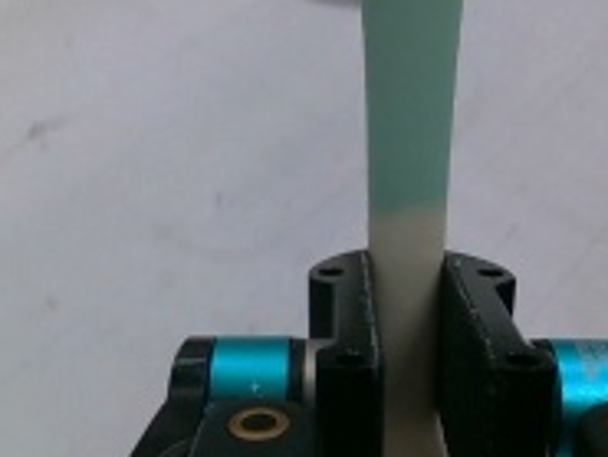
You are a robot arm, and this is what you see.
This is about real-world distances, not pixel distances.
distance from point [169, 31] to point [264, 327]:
0.156m
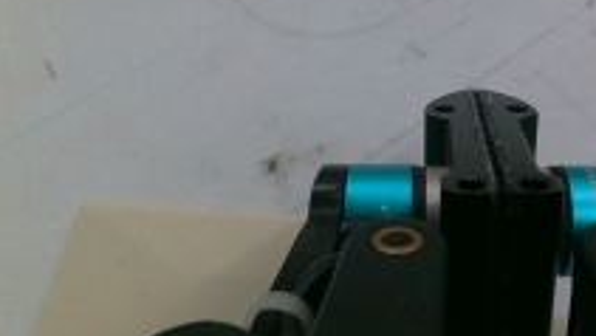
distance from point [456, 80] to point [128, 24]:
0.078m
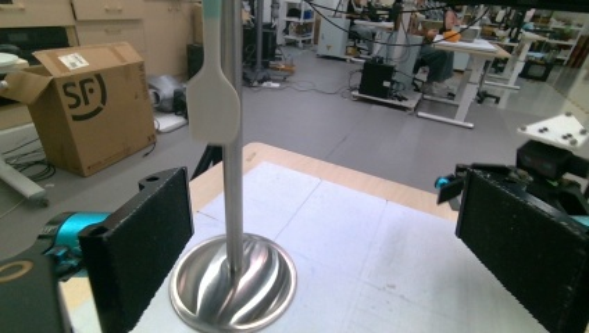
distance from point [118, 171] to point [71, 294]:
1.550m
